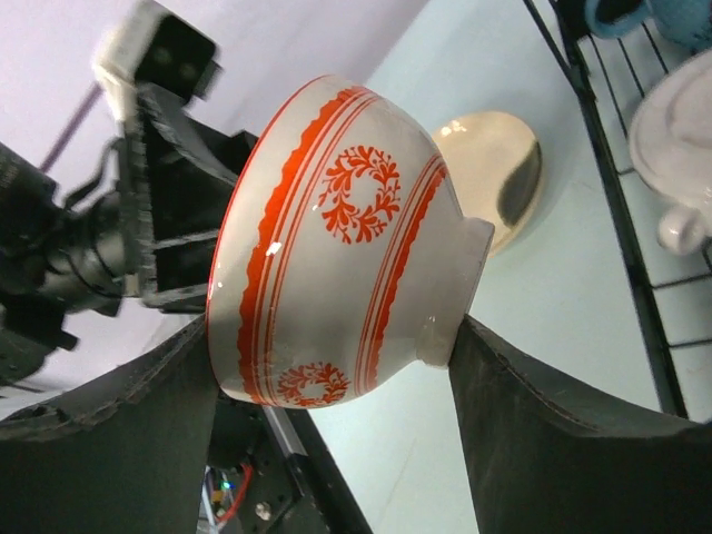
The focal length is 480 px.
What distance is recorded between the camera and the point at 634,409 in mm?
78

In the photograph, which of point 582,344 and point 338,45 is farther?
point 338,45

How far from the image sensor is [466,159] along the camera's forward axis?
455 millimetres

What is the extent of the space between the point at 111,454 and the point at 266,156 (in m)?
0.071

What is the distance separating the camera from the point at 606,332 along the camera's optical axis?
12.66 inches

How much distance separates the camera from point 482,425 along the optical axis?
114mm

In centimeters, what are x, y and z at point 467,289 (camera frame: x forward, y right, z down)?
(13.6, 3.1, 0.6)

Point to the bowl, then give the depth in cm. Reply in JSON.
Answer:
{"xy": [340, 246], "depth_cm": 11.5}

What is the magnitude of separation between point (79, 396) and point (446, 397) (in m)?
0.326

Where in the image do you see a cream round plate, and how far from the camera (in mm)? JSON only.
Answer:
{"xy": [491, 171], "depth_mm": 431}

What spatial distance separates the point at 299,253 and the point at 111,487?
0.060m

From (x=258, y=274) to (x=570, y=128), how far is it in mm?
376

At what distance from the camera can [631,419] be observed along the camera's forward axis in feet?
0.227

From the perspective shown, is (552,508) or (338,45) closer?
(552,508)

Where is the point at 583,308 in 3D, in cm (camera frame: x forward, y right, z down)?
(33.8, 15.8, 2.9)

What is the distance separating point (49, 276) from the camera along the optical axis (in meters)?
0.253

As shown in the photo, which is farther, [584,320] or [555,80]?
[555,80]

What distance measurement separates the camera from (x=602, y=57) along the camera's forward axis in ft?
1.288

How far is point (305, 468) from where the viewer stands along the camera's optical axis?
433 millimetres
